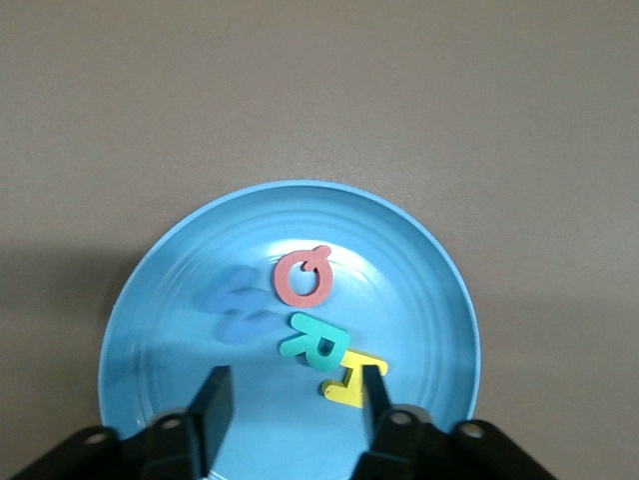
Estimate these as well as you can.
[request] Which is at less depth: the point at 377,434 or the point at 469,239?
[reply] point at 377,434
[request] How far away from the viewer does the point at 307,459 sit in cm? Number only.
[reply] 21.2
[request] What's the range from the camera to the point at 558,162 in cm? Number only.
[reply] 24.9
[request] Are the camera and the point at 249,361 separated by more than 9 centimetres? Yes or no?
[reply] yes
